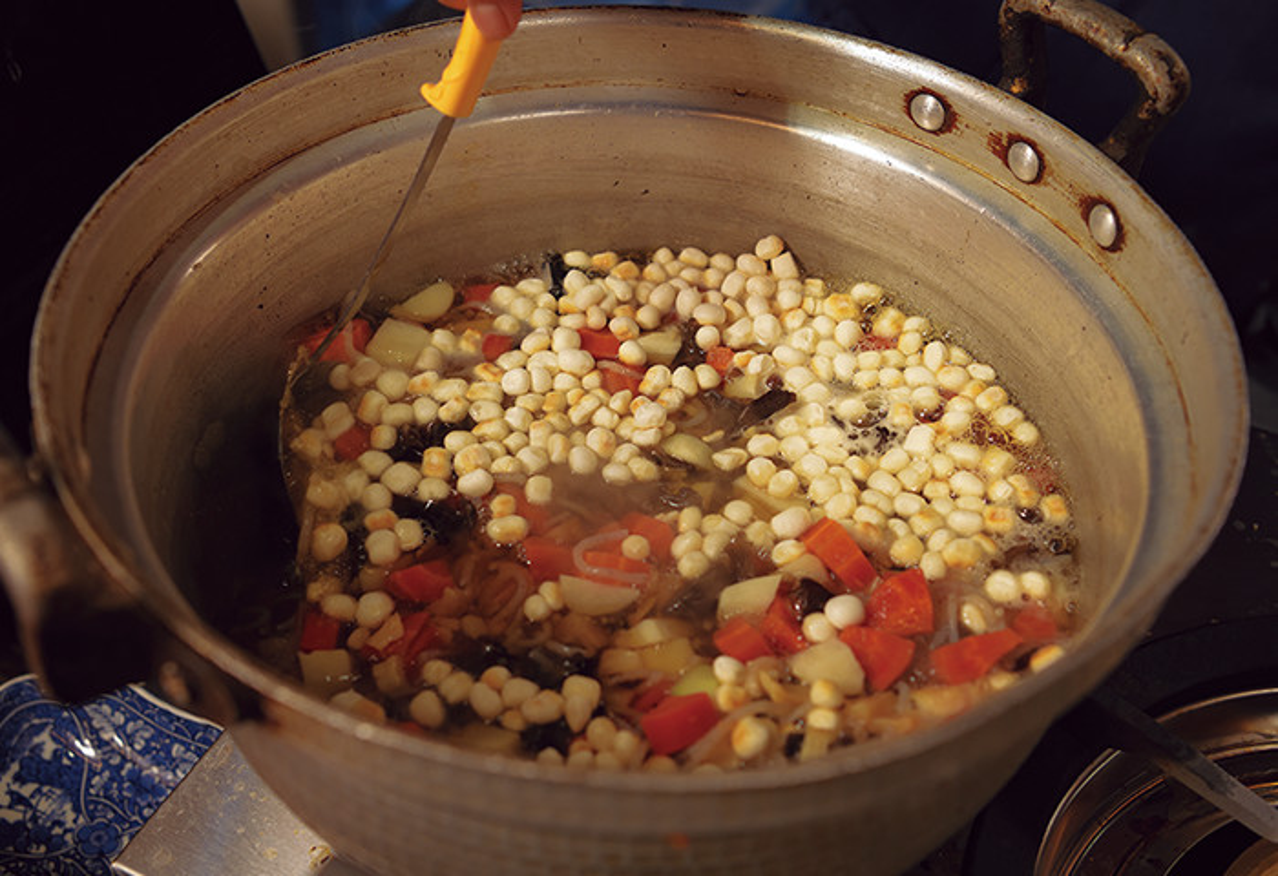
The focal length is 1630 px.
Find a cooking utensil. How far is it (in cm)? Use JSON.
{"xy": [451, 108], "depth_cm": 52.6}
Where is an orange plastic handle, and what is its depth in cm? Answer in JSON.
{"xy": [462, 72], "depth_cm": 51.9}
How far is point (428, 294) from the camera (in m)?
0.636
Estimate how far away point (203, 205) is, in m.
0.533
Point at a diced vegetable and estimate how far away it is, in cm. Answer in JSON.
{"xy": [972, 656], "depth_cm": 52.2}
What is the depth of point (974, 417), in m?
0.601
